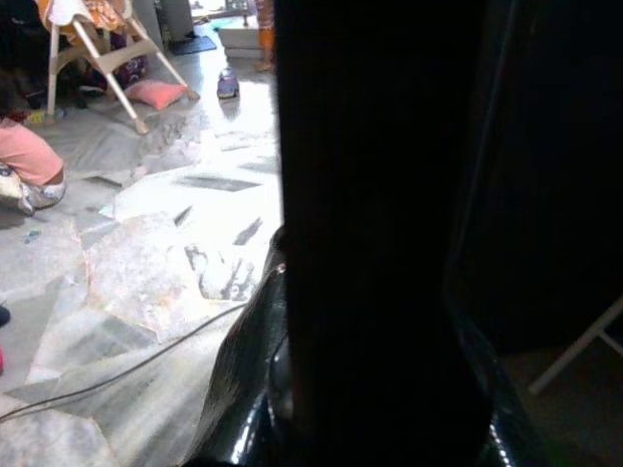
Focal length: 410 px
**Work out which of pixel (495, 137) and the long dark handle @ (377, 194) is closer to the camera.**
The long dark handle @ (377, 194)

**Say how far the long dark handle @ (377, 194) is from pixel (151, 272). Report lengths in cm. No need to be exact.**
Approx. 128 cm

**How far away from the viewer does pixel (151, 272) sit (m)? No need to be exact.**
Approx. 1.23 m

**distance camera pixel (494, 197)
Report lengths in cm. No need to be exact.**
Approx. 67 cm

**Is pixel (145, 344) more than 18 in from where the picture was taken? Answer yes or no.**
Yes

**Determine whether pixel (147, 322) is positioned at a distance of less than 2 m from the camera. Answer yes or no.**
Yes

